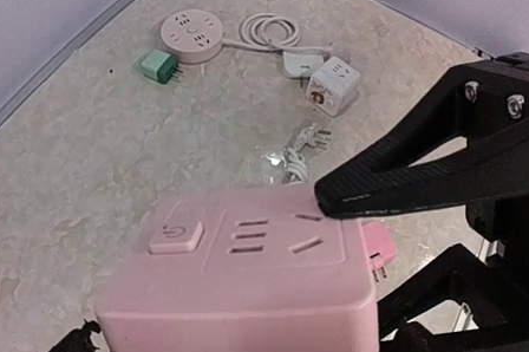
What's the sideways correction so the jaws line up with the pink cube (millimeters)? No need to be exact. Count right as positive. -2
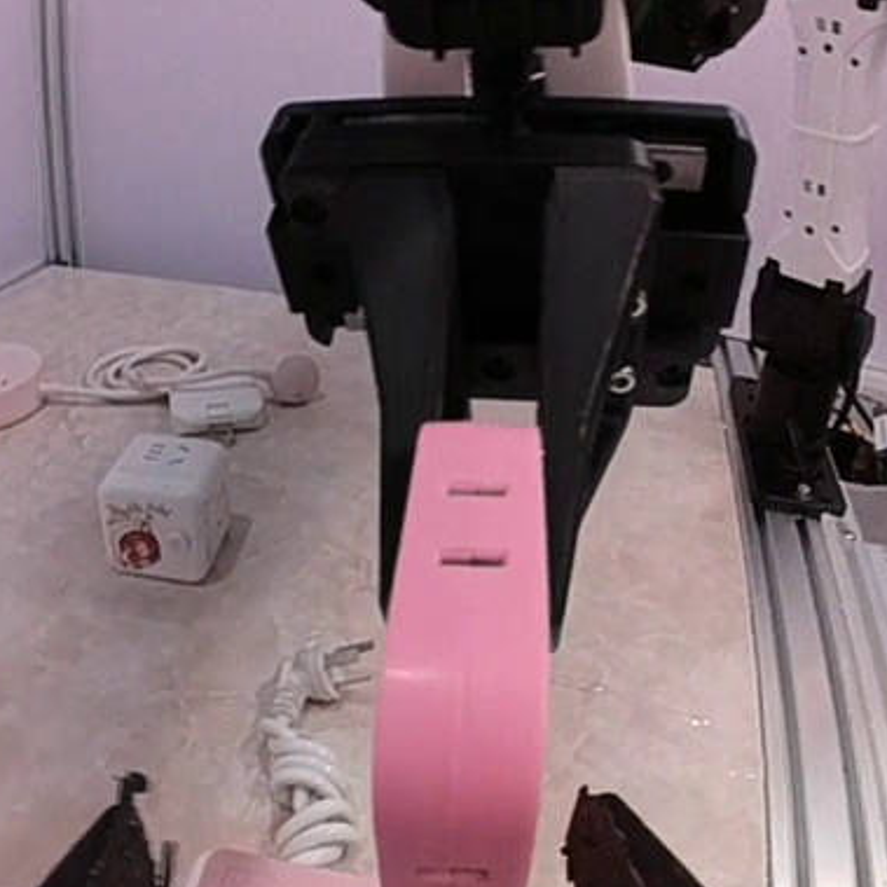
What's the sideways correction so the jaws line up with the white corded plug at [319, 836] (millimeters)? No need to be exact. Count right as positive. -12
